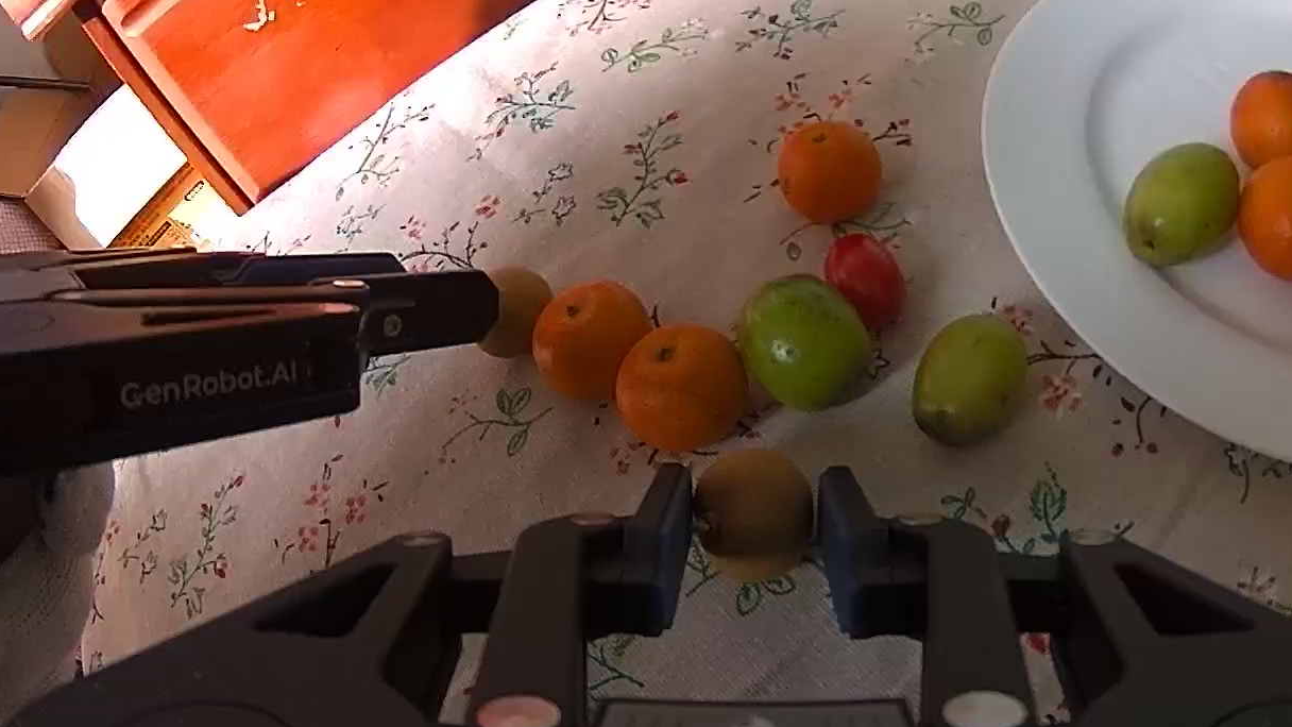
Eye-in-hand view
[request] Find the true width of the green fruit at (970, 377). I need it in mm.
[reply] ~24 mm
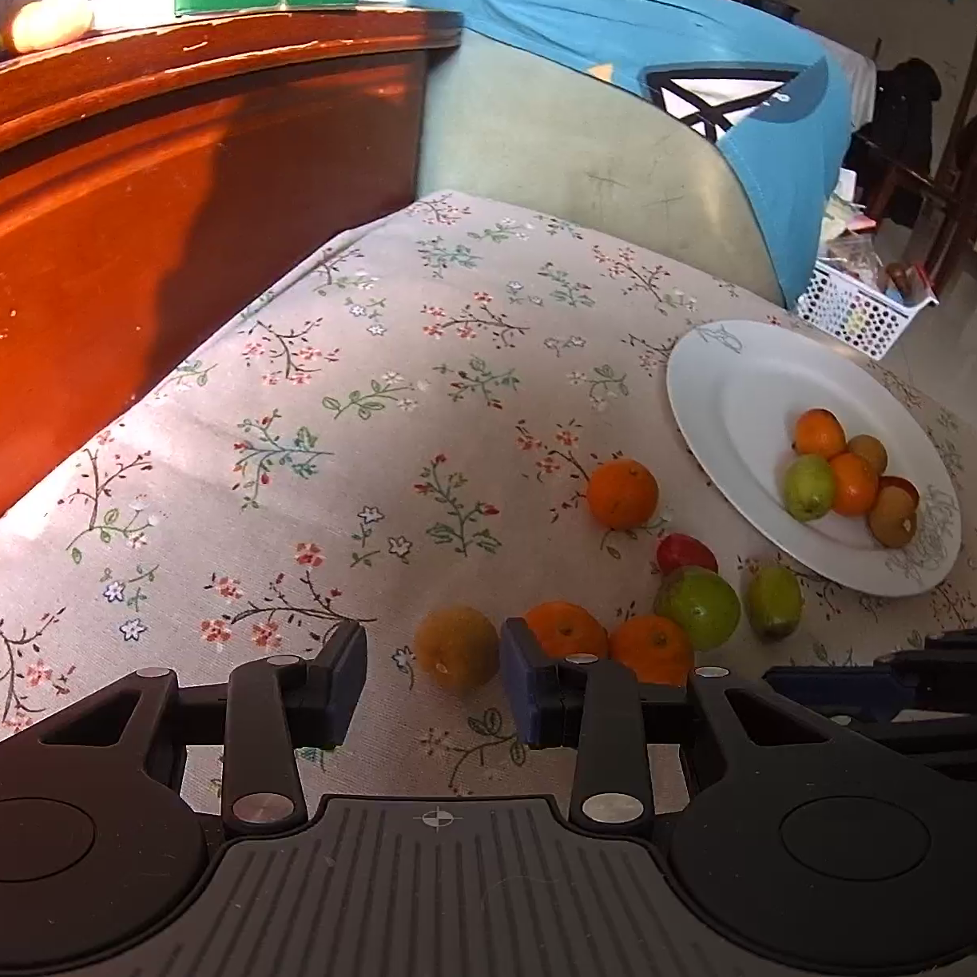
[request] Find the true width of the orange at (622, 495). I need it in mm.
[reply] ~30 mm
